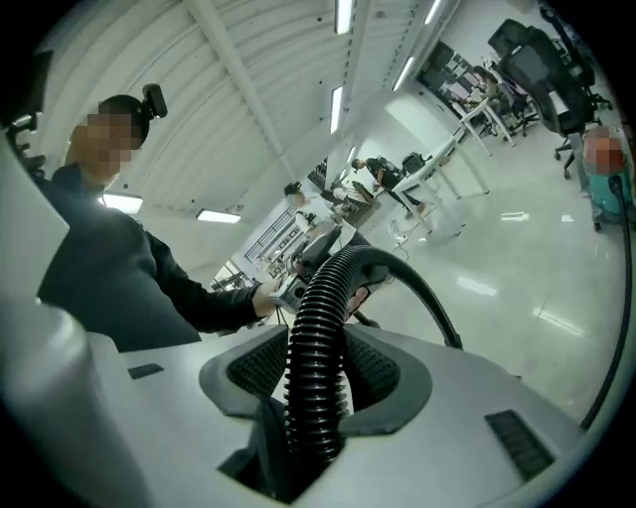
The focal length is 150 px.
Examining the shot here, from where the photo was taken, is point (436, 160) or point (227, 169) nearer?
point (436, 160)

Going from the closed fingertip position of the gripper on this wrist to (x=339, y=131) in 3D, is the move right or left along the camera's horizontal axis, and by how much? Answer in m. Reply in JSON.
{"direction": "right", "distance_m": 0.697}

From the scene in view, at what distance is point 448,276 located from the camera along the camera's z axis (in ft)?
3.419

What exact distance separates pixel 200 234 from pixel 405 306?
366.3cm

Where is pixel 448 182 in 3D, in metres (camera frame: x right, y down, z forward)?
(1.890, -0.985, 1.609)

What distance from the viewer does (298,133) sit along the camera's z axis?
2.697 meters

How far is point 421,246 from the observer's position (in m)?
1.714

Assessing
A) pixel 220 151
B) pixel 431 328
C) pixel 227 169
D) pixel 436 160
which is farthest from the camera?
pixel 227 169

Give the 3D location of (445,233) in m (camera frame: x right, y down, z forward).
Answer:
(1.548, -0.210, 1.457)

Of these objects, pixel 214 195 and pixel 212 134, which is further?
pixel 214 195

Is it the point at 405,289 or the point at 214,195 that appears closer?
the point at 405,289

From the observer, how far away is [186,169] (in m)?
1.493

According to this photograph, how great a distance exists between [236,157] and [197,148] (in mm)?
748

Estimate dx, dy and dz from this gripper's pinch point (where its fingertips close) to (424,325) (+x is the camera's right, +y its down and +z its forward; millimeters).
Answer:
(824, 507, 805)

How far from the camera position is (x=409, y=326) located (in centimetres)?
102.1

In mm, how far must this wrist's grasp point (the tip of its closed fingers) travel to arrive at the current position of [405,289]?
1647

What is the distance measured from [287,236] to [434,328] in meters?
3.879

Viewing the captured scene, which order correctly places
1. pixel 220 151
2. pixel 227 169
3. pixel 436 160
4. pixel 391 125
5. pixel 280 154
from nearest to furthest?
1. pixel 436 160
2. pixel 220 151
3. pixel 227 169
4. pixel 280 154
5. pixel 391 125

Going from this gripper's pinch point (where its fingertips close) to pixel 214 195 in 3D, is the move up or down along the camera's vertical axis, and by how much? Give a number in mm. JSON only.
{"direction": "up", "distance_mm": 1060}

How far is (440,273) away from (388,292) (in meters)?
0.628

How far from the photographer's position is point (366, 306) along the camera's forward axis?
174.9 cm

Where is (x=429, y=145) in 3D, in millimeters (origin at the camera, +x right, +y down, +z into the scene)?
(3341, -3107, 3219)

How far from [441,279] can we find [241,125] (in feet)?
10.011

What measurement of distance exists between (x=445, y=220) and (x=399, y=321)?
4.971 feet

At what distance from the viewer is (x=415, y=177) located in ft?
4.024

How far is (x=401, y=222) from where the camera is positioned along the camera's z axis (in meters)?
2.771

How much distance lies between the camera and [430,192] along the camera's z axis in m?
1.205
